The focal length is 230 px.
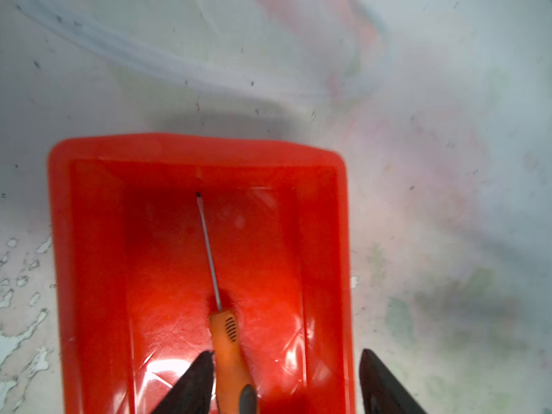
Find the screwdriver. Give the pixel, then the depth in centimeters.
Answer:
[226, 340], 15.2 centimeters

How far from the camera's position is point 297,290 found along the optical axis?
174 mm

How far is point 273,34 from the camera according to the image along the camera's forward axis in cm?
18.3

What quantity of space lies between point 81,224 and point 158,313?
74 mm

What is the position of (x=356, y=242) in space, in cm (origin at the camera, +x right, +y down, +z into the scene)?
(7.0, 2.9, 19.6)

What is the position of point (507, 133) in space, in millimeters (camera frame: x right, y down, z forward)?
(270, -80, 264)

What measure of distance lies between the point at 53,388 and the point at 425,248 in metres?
0.294

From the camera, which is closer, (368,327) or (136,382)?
(136,382)

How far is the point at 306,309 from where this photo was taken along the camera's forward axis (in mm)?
169

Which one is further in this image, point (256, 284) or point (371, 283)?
point (371, 283)

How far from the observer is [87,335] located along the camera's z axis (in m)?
0.098

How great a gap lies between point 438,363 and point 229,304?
0.222 m

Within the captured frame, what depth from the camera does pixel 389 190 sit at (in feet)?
0.687

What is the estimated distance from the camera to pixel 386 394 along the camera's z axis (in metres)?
0.062

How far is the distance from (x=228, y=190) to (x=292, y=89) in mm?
90

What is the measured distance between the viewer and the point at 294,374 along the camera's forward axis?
0.171 m

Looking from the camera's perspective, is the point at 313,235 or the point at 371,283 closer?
the point at 313,235

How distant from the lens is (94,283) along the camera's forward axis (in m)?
0.107
